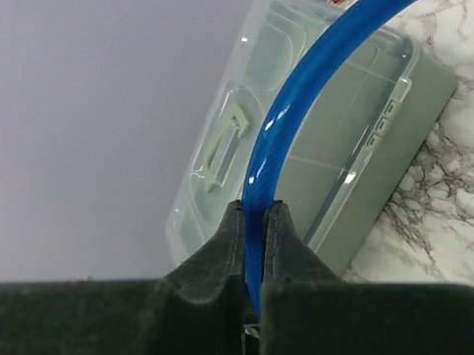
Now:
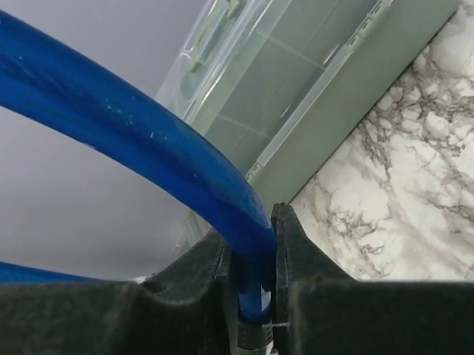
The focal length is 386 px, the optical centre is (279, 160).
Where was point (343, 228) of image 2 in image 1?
hidden
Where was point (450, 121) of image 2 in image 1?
out of view
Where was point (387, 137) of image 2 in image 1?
[419, 219]
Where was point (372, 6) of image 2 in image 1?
[383, 105]
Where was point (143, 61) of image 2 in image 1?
[145, 178]
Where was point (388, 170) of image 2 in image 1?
[430, 253]
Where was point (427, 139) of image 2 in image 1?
[464, 218]
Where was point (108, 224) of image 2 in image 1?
hidden
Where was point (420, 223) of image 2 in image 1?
out of view
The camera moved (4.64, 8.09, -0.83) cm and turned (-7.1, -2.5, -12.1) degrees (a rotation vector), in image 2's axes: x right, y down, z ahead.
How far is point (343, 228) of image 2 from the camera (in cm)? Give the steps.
Same point in image 1: hidden, so can't triangulate
Depth ≈ 50.8 cm
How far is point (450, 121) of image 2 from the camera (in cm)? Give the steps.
Same point in image 1: out of view, so can't triangulate
Depth ≈ 42.3 cm
